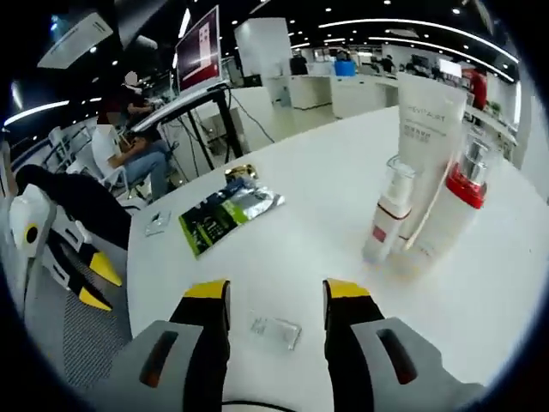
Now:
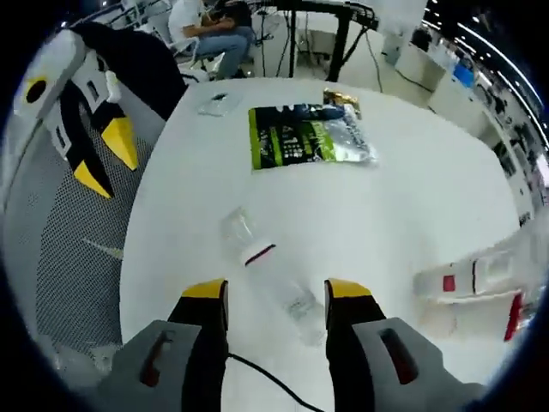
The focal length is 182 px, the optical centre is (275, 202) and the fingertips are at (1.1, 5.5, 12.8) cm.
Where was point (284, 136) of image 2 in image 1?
[206, 225]
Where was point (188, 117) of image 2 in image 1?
[140, 242]
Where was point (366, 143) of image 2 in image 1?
[268, 193]
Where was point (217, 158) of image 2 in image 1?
[171, 261]
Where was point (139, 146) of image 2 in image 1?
[117, 270]
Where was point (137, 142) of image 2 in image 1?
[115, 268]
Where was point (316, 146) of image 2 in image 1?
[230, 219]
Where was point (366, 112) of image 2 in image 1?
[261, 170]
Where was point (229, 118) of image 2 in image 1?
[168, 230]
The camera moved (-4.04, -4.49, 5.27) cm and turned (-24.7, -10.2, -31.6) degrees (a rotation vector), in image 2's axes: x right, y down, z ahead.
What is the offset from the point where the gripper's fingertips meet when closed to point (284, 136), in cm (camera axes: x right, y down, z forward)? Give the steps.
In image 1: (206, 225)
Lens distortion: too large to triangulate
Depth by eye ≈ 20.3 cm
Right of the camera ≈ 1.0 cm
Down from the camera ≈ -7.7 cm
Offset = (right, down, depth) - fingertips = (1.0, -7.7, 20.3) - (1.1, 5.5, 12.8) = (-0.1, -13.2, 7.5) cm
Between the fingers? no
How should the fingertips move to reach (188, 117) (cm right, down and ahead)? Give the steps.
In image 1: (140, 242)
Lens distortion: too large to triangulate
Depth by eye ≈ 22.5 cm
Right of the camera ≈ -13.0 cm
Down from the camera ≈ -12.7 cm
Offset = (right, down, depth) - fingertips = (-13.0, -12.7, 22.5) - (1.1, 5.5, 12.8) = (-14.1, -18.2, 9.7) cm
Between the fingers? no
